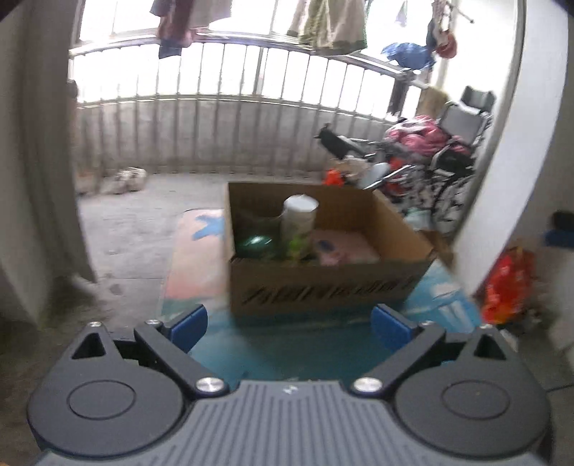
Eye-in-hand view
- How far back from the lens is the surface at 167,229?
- That's 131.8 cm.
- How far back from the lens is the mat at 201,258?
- That's 46.2 cm.
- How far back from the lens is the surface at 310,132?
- That's 202.2 cm.
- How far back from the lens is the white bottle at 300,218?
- That's 44.6 cm.
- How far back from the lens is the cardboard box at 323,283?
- That's 36.0 cm.
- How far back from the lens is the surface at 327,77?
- That's 175.1 cm.
